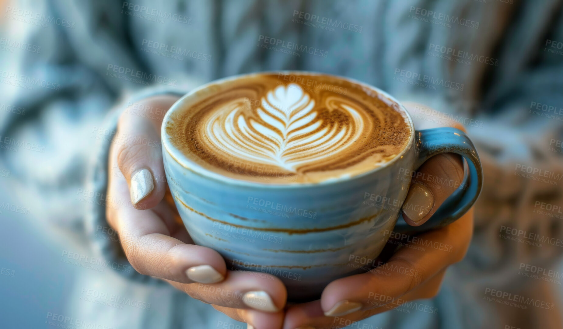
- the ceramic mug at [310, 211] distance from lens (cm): 17.2
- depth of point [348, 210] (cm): 17.6
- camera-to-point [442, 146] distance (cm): 20.4
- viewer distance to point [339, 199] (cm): 17.2
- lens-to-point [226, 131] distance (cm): 21.8
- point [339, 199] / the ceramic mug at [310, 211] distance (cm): 1.2
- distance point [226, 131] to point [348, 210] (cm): 7.7
